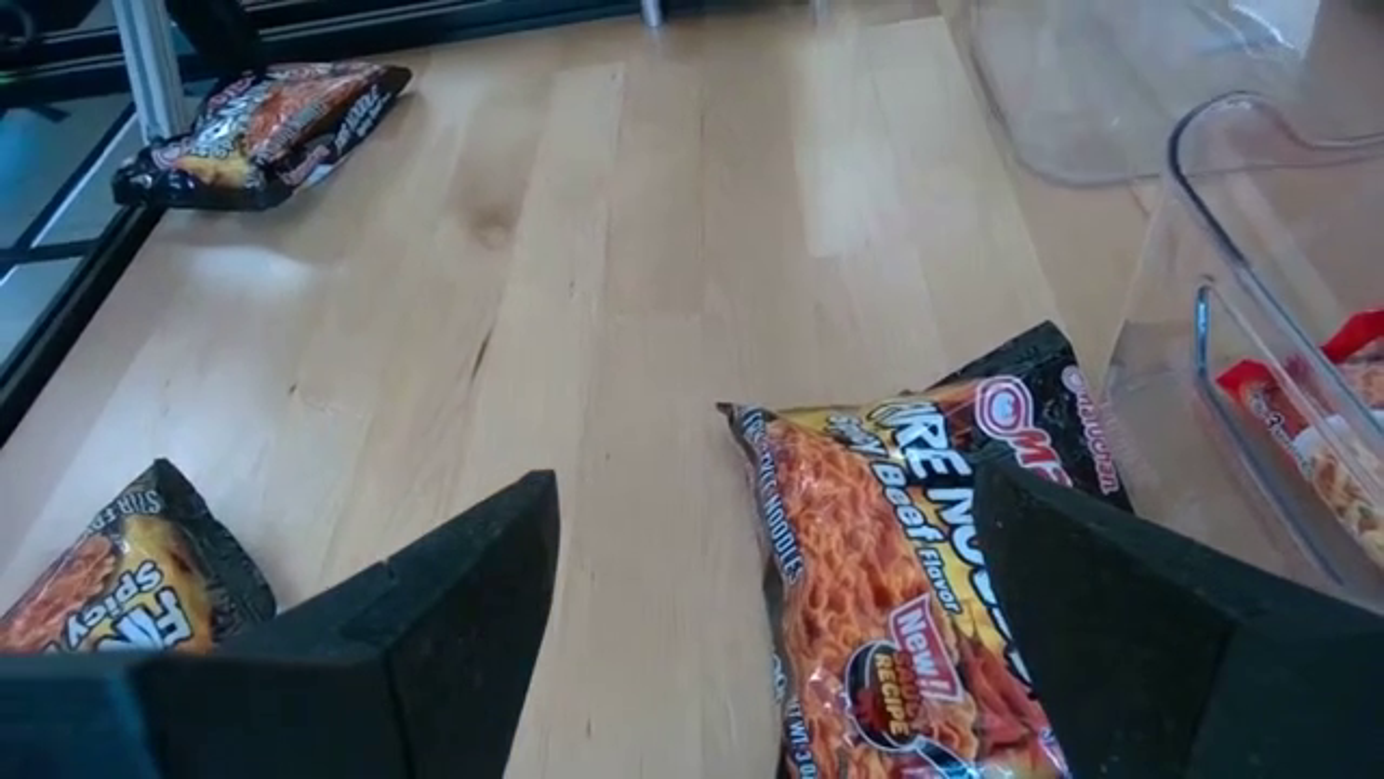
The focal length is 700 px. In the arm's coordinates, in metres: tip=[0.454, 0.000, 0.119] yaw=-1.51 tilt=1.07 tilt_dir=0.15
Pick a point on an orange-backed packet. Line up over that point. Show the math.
Orange-backed packet: pixel (1352, 349)
Spot straight below the gripper: (789, 695)
Offset right in the image ≈ 0.177 m
Offset up in the image ≈ 0.087 m
Image right, in the arm's axes = (cos(yaw), sin(yaw)) = (cos(-1.51), sin(-1.51)) = (0.061, -0.998)
Image up, in the arm's axes = (-sin(yaw), cos(yaw)) = (0.998, 0.061)
Move = offset right * image right + offset up * image up = 0.177 * (0.061, -0.998) + 0.087 * (0.998, 0.061) = (0.098, -0.171) m
New position = tip + move = (0.454, 0.000) + (0.098, -0.171) = (0.552, -0.171) m
Distance to move = sqrt(0.098^2 + (-0.171)^2) = 0.197 m
Lined up already (within 0.02 m)? 0.197 >= 0.02, so no
